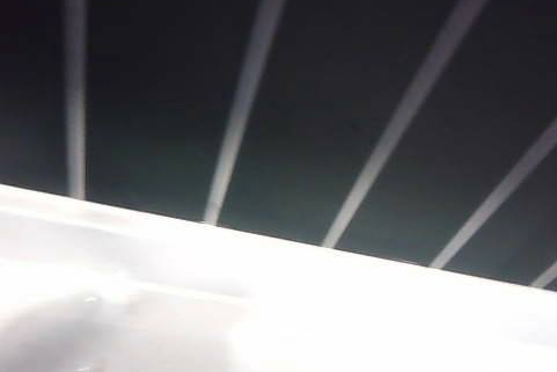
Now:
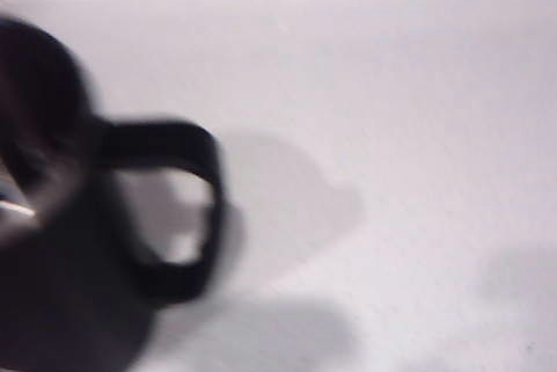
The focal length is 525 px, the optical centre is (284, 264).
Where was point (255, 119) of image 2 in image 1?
out of view
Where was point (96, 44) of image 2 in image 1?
[176, 366]
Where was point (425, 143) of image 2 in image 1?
out of view
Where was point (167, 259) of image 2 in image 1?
out of view
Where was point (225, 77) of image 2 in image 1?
out of view
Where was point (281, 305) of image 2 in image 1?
out of view
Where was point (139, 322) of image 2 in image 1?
out of view
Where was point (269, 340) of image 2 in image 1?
out of view
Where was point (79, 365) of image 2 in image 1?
out of view
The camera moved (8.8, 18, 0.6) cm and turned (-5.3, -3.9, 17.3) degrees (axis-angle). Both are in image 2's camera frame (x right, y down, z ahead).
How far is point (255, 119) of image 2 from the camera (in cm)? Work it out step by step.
Same point in image 1: out of view, so can't triangulate
Estimated depth ≈ 29.7 cm
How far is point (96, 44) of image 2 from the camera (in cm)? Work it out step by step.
Same point in image 1: (176, 366)
Lens distortion: small
Corrected for the turn = (176, 366) rotated by (5.3, 3.9, -17.3) degrees = (241, 338)
Disparity in y = 338 - 44 = 294 px
Pixels from centre = 338 - 264 = 74 px
Depth = (focal length · move down - pixels from centre · move ahead) / disparity = (525 · 18 - 74 · 0.6) / 294 = (9450 - 44.4) / 294 = 9405.6 / 294 = 32.0 cm
